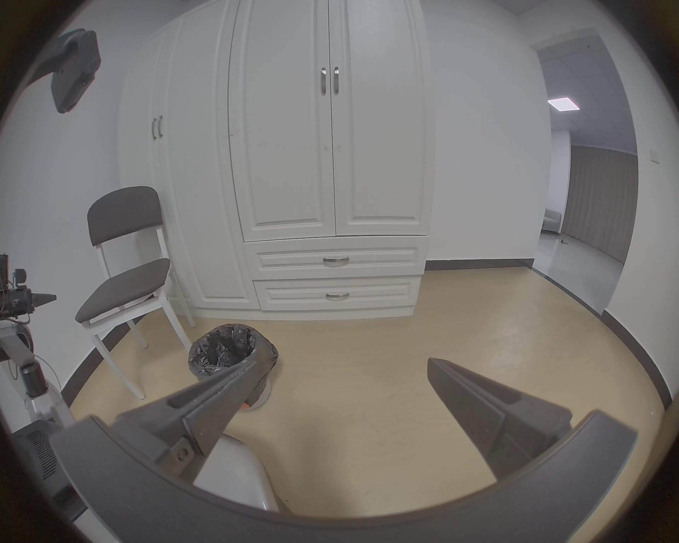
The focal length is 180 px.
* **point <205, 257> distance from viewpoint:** 76 cm
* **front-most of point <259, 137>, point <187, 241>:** point <259, 137>
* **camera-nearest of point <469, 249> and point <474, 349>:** point <474, 349>
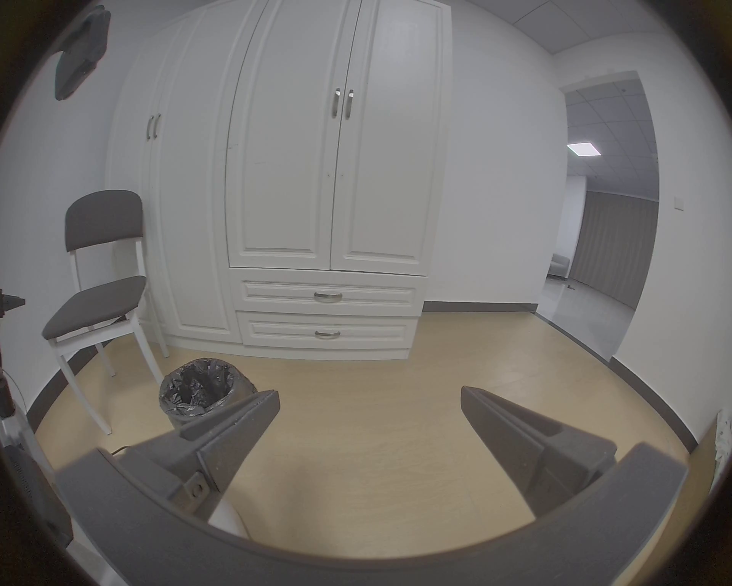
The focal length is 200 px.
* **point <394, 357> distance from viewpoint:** 95 cm
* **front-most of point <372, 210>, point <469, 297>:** point <372, 210>
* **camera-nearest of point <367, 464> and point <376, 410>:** point <367, 464>
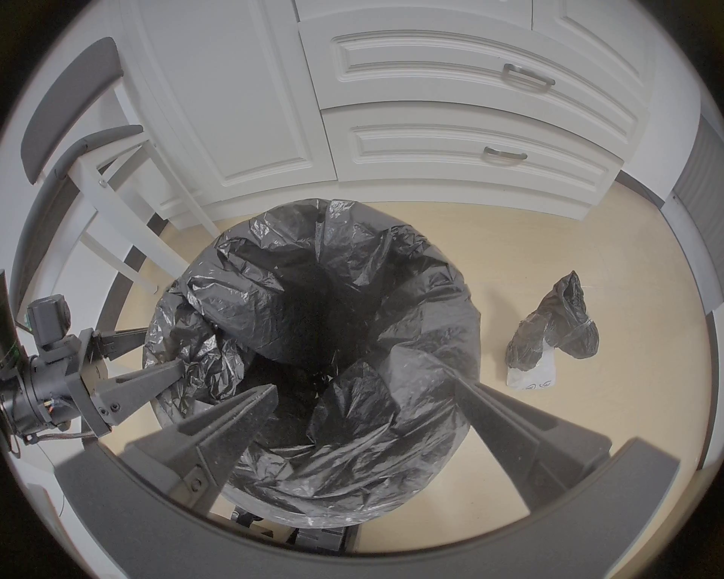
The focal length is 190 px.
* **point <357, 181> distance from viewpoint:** 46 cm
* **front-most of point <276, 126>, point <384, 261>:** point <384, 261>
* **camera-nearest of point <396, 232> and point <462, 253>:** point <396, 232>
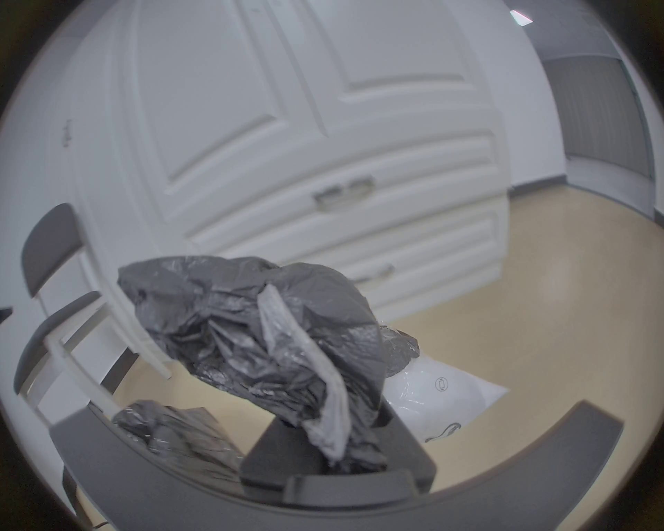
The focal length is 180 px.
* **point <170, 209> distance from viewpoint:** 30 cm
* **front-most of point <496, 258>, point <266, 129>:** point <266, 129>
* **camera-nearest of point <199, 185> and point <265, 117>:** point <265, 117>
